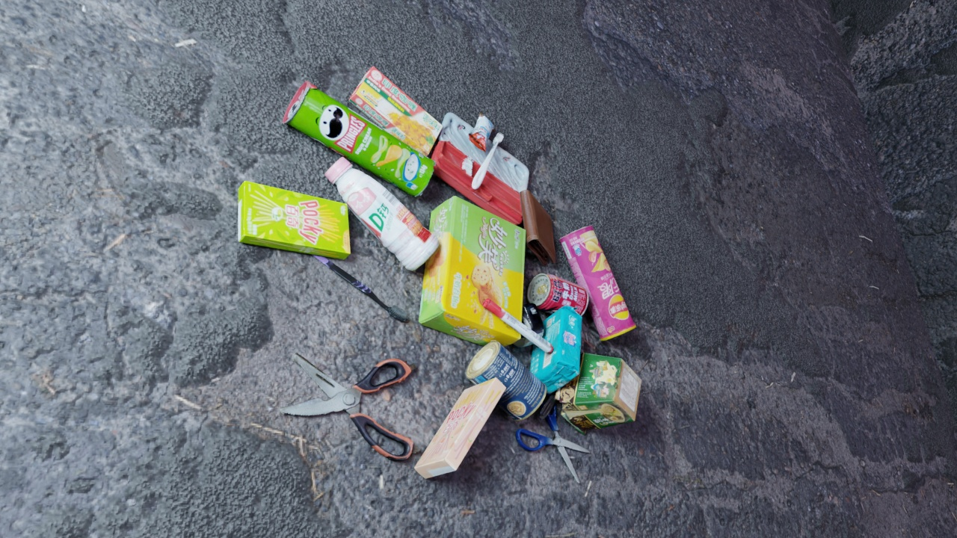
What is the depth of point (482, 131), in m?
1.22
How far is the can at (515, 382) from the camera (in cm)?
107.6
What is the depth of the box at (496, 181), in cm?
123.1
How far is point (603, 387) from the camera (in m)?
1.11
